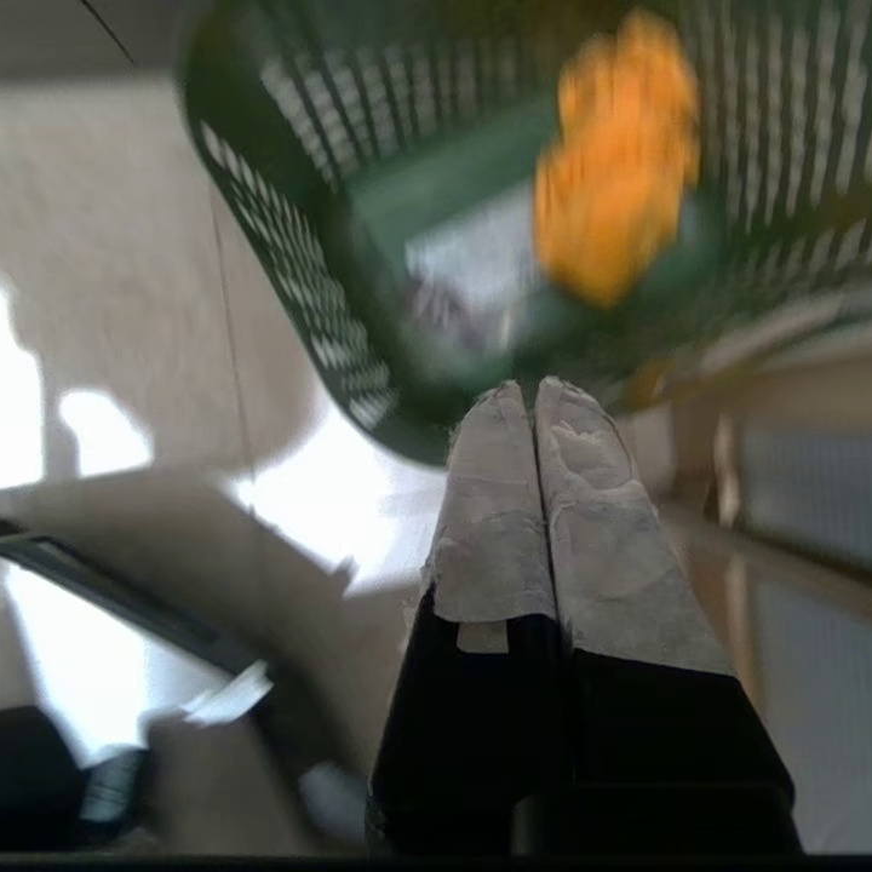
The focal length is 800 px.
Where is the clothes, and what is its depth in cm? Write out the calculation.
Pixel: (620, 158)
Edges: (552, 141), (695, 179)
Apparent span = √((695 - 552)² + (179 - 141)²) = 148 px
Real span ≈ 12.0 cm
Distance from the camera = focal length × real span / apparent span = 800 × 12.0 / 148 = 64.9 cm
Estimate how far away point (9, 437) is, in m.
0.664
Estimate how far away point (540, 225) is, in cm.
67.3
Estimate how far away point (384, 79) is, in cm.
56.0
